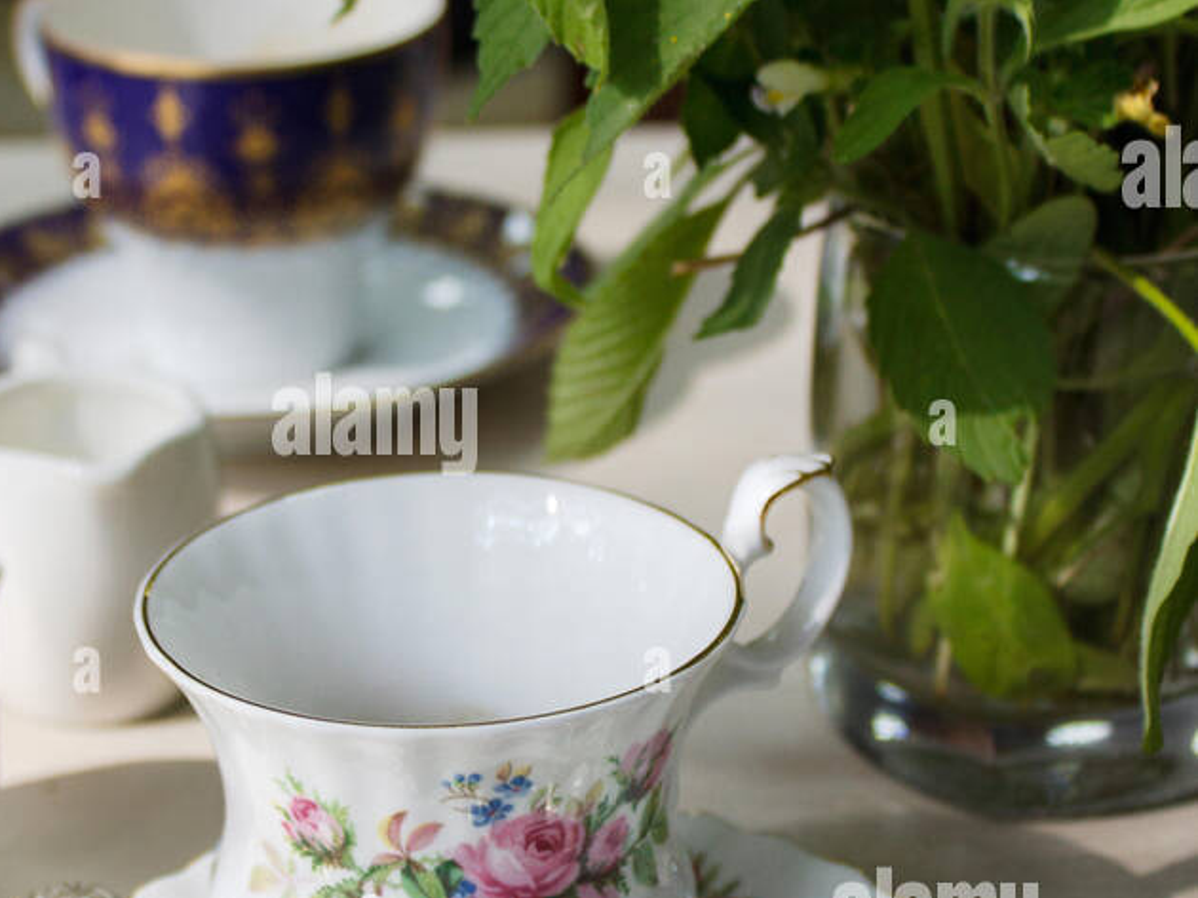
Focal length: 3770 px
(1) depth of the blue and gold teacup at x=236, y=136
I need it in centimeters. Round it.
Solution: Along the camera's viewing axis, the blue and gold teacup at x=236, y=136 is 73 centimeters out.
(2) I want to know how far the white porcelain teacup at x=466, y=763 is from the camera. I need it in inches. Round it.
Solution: The camera sees the white porcelain teacup at x=466, y=763 at a depth of 20 inches.
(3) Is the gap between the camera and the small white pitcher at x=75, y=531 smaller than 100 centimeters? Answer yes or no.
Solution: Yes
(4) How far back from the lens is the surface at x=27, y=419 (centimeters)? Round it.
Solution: The range from the camera to the surface at x=27, y=419 is 68 centimeters.
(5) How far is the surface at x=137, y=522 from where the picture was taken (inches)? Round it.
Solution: The camera is separated from the surface at x=137, y=522 by 25 inches.
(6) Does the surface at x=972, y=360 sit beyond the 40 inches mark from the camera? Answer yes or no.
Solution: No
